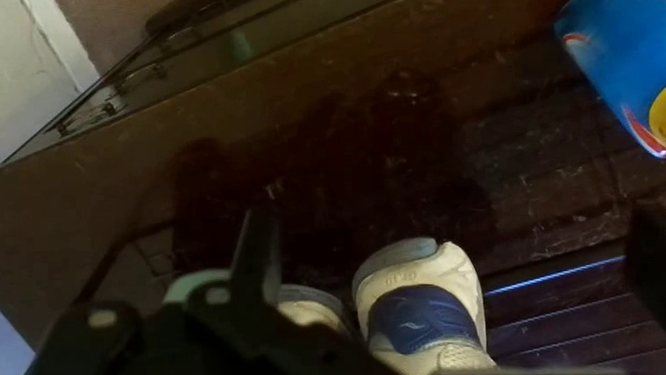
The spot at pixel 45,188 — depth? Tell me briefly.
Answer: 63.7 cm, roughly.
Straight-line distance, the spot at pixel 450,315 to the spot at pixel 125,344? Tell me briefly.
Answer: About 31.2 cm apart.
Give me the range from the camera to the spot at pixel 507,320. Answer in a sentence.
Answer: It's 67.4 cm away.
Find the distance between the spot at pixel 450,315 and the camera. Answer in a sentence.
Answer: It's roughly 39.3 cm from the lens.
